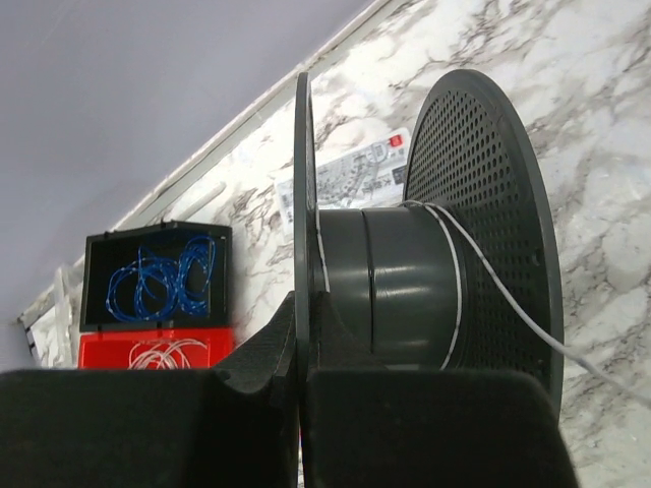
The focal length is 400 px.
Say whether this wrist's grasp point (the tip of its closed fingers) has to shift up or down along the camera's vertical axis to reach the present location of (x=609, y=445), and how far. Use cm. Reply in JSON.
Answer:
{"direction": "down", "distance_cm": 15.1}

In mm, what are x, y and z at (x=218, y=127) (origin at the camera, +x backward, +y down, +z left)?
(-549, -168, 153)

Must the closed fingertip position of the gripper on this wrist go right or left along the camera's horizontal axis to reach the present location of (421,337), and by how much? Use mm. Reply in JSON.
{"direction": "right", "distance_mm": 44}

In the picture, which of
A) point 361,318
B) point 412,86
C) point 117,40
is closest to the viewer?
point 361,318

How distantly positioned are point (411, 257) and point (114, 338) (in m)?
0.418

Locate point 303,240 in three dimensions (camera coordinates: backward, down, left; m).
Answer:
(-0.106, -0.002, 0.007)

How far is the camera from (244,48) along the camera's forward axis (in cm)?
46.7

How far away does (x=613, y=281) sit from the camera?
1.176ft

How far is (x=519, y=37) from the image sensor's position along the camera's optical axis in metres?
0.425

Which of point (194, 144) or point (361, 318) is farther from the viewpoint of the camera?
point (194, 144)

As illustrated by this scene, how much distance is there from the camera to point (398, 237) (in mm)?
168

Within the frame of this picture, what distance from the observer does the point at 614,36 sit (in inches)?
15.41

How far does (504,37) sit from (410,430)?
1.656 ft

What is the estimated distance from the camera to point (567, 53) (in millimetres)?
405

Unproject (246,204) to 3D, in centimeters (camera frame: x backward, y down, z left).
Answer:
(-51.5, -5.7, 10.6)

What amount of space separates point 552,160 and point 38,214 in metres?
0.610

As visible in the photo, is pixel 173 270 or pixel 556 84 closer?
pixel 556 84

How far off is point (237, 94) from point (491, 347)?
481 millimetres

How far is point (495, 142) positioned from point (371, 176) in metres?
0.330

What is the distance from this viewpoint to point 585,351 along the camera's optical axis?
358 millimetres

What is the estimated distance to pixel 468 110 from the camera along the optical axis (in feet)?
0.481

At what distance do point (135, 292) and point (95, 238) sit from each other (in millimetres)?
94

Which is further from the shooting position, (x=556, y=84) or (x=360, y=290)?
(x=556, y=84)

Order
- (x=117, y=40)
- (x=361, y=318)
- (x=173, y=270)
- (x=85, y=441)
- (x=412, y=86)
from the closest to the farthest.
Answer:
(x=85, y=441) < (x=361, y=318) < (x=117, y=40) < (x=412, y=86) < (x=173, y=270)

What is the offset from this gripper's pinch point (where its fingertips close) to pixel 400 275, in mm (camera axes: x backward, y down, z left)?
(-10, -8, -35)

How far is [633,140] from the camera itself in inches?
14.61

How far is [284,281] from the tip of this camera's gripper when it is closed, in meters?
0.331
